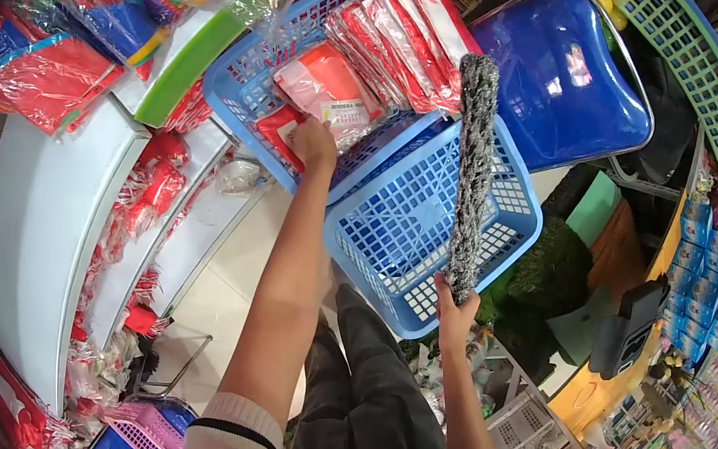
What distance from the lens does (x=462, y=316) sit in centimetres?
36.4

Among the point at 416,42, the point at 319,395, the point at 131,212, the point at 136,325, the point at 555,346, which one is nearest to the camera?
the point at 416,42

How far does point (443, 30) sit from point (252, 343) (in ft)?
1.625

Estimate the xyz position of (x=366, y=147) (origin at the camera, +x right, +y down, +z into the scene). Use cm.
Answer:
(1.4, -15.5, 55.1)

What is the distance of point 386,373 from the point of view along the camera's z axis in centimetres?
68.0

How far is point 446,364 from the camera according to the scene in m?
0.358

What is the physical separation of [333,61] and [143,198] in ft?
1.495

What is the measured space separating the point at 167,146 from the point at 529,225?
809 millimetres

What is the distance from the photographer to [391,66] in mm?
433

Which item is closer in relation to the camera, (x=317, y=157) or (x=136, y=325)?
(x=317, y=157)

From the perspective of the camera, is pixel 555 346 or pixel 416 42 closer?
pixel 416 42

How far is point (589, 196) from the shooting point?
1.079m

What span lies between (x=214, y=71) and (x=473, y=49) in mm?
420

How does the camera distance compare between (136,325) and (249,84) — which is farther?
(136,325)

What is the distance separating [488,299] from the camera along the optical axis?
1.162 meters

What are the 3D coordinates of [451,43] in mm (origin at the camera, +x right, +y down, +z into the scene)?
(145, -287, 362)

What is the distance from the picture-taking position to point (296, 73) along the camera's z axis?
0.470 meters

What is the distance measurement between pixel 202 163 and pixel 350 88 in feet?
1.136

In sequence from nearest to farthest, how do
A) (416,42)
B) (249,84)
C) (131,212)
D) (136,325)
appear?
(416,42) → (131,212) → (249,84) → (136,325)

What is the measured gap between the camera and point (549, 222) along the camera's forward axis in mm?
1073

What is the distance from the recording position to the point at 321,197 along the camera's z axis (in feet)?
1.276

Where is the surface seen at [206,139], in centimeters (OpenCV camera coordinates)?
(-32.5, -18.7, 52.5)

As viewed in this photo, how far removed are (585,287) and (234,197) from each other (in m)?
1.542
